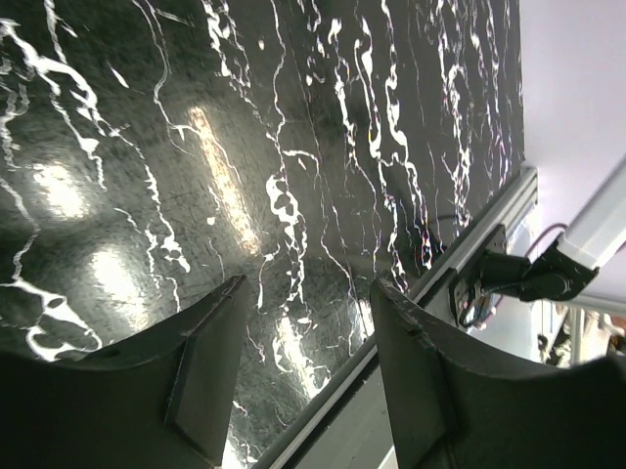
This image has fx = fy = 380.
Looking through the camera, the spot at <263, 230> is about 0.282 m away.
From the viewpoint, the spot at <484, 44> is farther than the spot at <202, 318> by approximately 0.419 m.
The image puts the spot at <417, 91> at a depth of 0.409 m.
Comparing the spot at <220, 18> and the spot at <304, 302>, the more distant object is the spot at <304, 302>.
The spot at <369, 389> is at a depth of 0.409 m.
